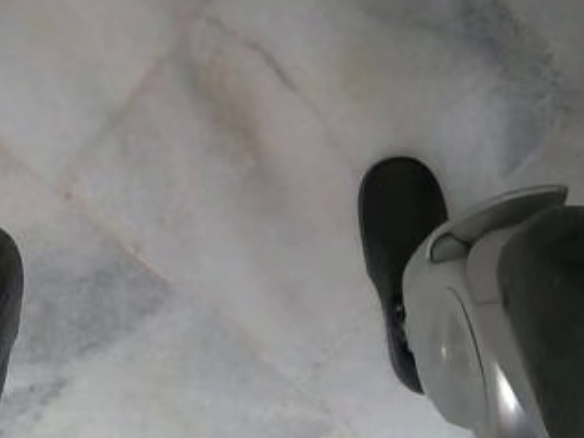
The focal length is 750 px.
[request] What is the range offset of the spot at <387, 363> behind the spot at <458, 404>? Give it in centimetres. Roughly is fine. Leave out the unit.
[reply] 33
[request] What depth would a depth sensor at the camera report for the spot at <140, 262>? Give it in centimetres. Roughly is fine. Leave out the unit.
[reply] 62
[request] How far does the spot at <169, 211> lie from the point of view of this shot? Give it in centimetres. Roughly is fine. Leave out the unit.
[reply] 61
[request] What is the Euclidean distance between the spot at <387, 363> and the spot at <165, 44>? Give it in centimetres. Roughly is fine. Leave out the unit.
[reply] 32
